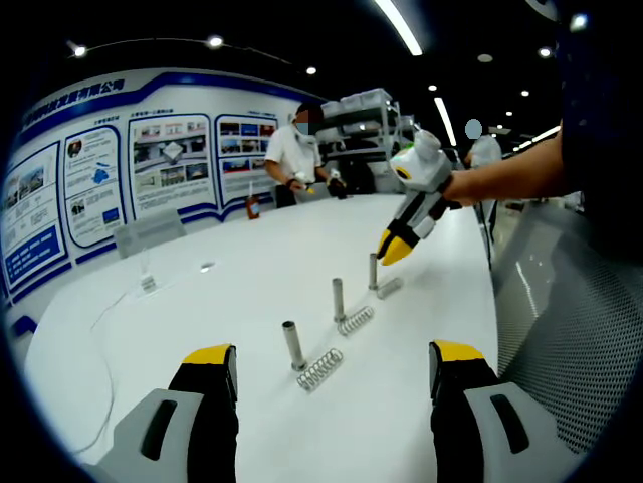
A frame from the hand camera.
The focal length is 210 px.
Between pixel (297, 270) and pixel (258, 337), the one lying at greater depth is pixel (297, 270).
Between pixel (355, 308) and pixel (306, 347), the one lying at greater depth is pixel (355, 308).
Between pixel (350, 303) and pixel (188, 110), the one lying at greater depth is pixel (188, 110).
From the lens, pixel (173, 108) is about 138 centimetres away.
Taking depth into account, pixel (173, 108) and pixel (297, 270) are 232 centimetres apart.
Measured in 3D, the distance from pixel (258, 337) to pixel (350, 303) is 14 centimetres.
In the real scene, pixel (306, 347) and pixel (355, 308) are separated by 9 centimetres, point to point.
